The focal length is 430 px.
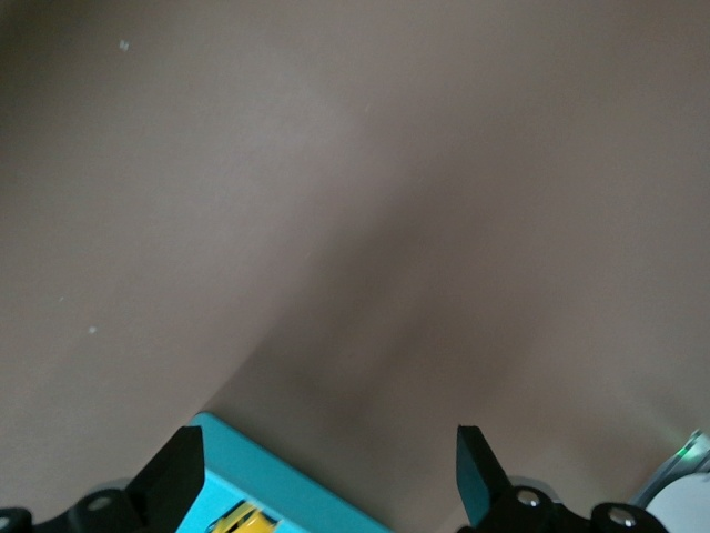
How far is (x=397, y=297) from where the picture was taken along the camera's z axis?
488 mm

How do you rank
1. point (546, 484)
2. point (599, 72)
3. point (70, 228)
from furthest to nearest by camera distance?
point (546, 484)
point (599, 72)
point (70, 228)

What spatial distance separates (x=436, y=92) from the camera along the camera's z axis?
1.483 feet

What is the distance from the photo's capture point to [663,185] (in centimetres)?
51.0

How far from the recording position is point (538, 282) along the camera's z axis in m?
0.510

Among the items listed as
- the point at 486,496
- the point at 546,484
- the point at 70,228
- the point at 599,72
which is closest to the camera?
the point at 486,496

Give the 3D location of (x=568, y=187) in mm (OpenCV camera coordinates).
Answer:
(242, -97, 493)

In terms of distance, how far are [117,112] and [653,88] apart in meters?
0.577

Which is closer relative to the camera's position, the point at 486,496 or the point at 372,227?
the point at 486,496

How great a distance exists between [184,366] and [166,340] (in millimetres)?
35

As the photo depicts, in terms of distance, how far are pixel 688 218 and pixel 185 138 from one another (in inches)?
23.19

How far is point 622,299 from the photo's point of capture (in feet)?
1.743

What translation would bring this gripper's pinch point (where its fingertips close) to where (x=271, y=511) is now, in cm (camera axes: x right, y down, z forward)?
(-7.3, 16.6, 24.2)

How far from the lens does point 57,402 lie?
457 mm

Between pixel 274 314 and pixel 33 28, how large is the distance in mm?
347

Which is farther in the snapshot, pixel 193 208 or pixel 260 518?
pixel 260 518

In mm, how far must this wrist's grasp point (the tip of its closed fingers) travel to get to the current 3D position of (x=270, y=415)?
358

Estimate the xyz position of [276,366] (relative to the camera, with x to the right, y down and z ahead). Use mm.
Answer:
(-92, 108, 484)

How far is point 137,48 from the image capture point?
15.92 inches

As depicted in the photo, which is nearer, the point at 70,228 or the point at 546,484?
the point at 70,228

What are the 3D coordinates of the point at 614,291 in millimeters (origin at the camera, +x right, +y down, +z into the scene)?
(316, 25, 527)

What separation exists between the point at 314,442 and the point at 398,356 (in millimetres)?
143

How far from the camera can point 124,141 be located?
41.8cm

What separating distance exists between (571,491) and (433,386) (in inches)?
10.33

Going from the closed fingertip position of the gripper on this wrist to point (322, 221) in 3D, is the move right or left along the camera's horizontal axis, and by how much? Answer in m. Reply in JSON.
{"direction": "left", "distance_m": 0.028}

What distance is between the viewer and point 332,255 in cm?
46.9

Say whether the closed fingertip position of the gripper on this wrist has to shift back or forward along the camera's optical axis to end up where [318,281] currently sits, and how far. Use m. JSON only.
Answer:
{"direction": "forward", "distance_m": 0.308}
